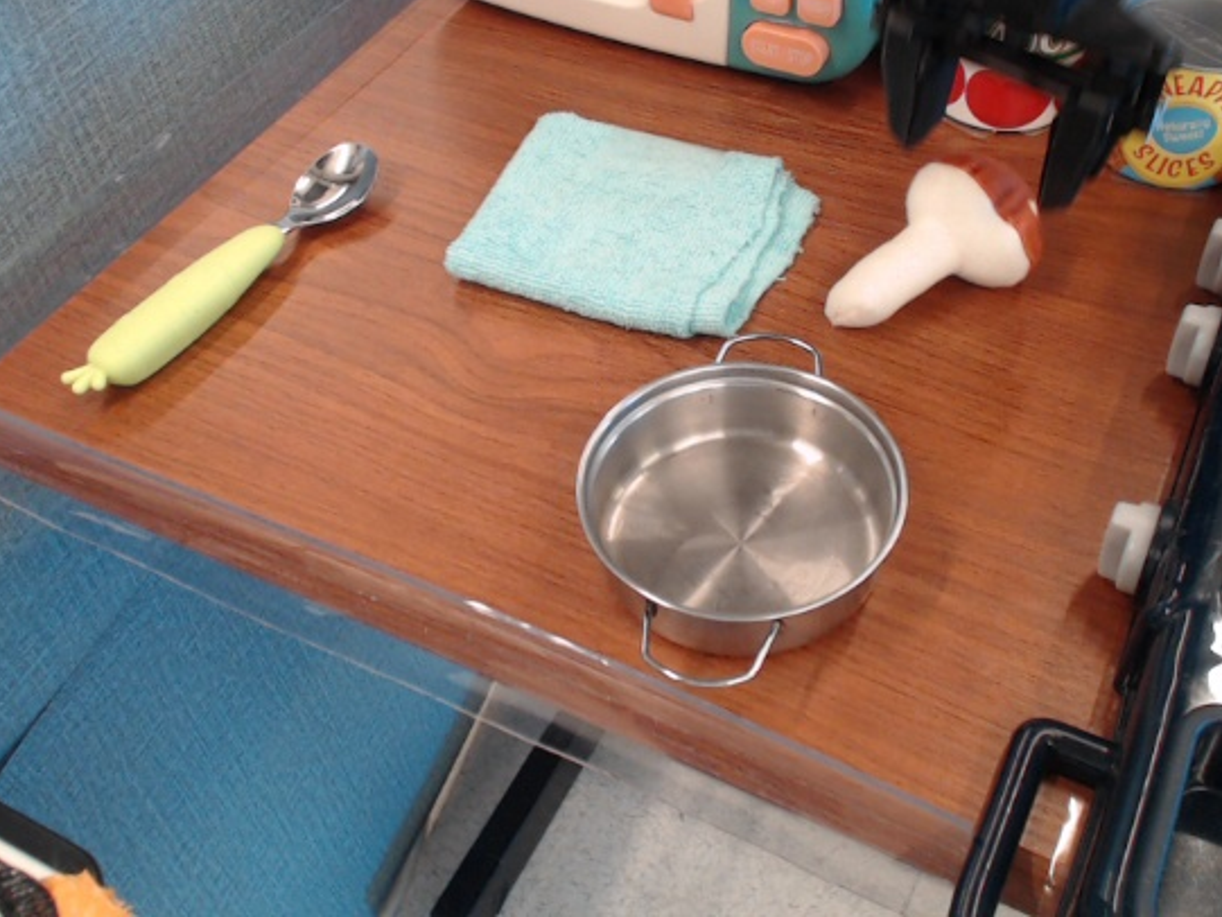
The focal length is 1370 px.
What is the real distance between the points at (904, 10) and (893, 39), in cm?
1.0
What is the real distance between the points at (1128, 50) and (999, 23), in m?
0.040
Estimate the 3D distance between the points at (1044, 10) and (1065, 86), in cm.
3.0
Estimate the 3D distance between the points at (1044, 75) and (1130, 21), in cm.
3.0
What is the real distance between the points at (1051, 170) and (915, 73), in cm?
5.6
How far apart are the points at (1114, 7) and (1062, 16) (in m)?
0.018
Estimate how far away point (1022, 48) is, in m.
0.446
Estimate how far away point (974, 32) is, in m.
0.451
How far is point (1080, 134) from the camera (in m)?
0.431
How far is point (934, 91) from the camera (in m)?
0.480
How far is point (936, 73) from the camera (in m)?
0.474
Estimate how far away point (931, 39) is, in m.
0.457
